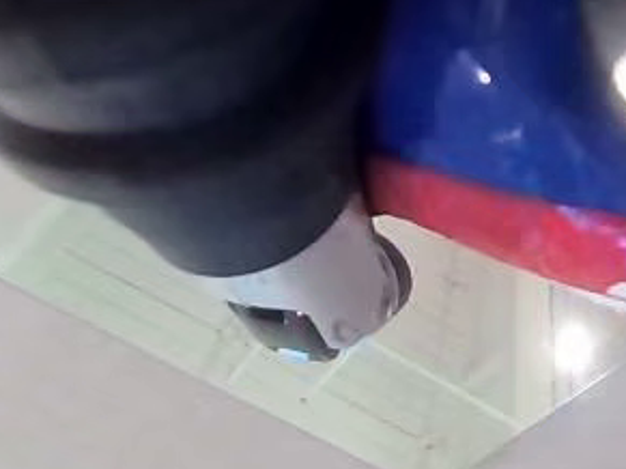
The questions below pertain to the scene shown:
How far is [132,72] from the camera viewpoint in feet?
0.204

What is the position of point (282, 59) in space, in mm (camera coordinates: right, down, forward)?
(-3, -17, 65)

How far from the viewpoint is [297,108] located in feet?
0.227

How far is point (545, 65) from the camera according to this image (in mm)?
63

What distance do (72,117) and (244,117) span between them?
0.017m

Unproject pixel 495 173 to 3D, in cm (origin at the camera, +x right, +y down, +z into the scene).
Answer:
(2.1, -0.7, 7.2)

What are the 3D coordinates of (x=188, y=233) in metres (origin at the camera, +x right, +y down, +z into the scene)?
(-0.015, 0.000, 0.080)

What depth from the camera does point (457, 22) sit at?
0.218ft

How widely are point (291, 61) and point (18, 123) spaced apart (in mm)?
30

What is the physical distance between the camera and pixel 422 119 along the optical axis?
0.245ft

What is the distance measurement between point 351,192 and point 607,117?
34 mm

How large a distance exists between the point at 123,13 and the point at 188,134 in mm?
14

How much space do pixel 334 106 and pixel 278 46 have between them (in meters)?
0.011

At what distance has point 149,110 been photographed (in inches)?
2.61

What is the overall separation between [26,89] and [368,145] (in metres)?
0.038

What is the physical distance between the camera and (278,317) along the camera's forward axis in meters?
0.106

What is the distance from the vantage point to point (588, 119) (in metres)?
0.062

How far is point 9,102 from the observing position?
2.68 inches
